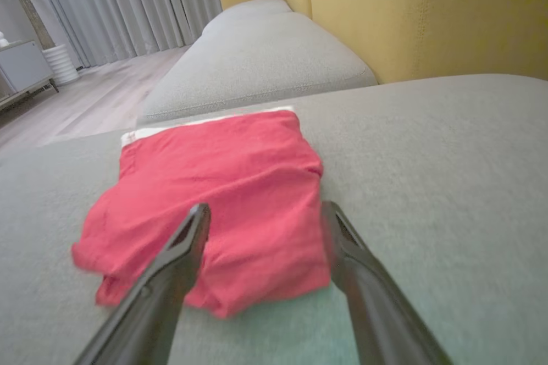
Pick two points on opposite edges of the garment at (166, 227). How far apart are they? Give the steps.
True span ≈ 16.0 cm
Opposite edges: (73, 245), (319, 200)
Span in the image = sqrt((319 - 73)^2 + (245 - 200)^2) = 250 px
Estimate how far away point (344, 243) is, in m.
0.085
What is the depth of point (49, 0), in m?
3.070
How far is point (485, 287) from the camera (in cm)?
14.3
